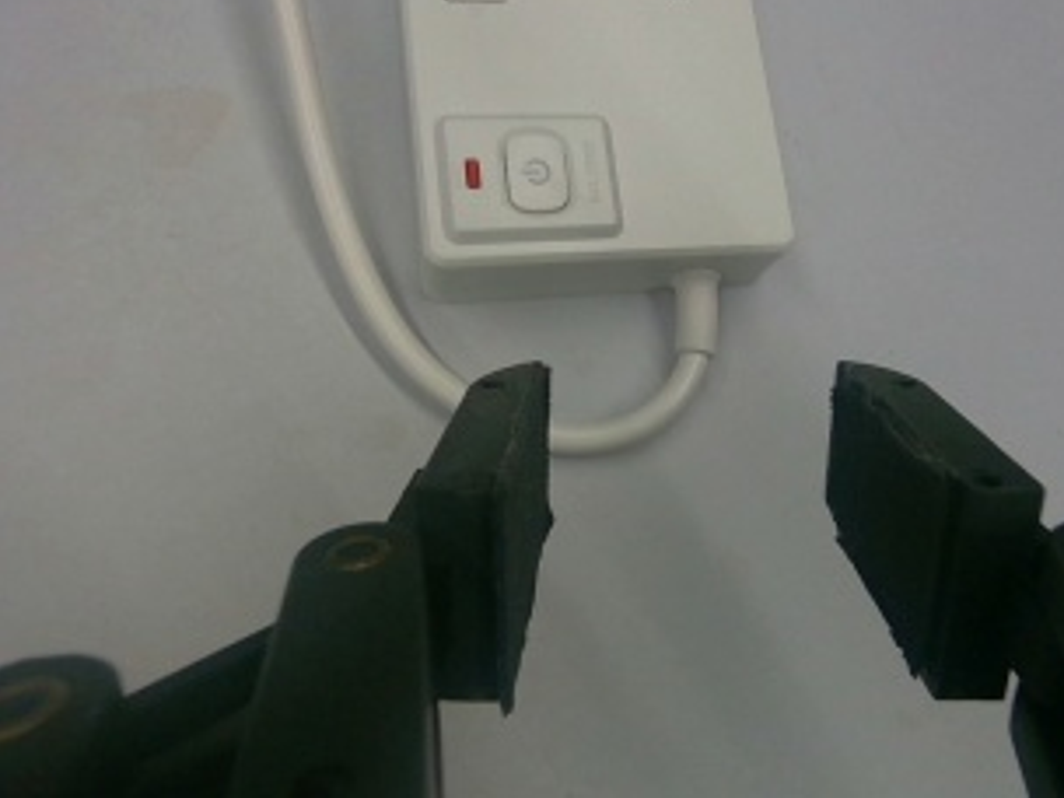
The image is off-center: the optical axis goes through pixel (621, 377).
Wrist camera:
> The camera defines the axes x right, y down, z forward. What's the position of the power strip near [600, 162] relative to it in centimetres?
(-0.5, -4.7, 16.9)
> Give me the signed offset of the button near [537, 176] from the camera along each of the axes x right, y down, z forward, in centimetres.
(-1.8, -4.3, 16.4)
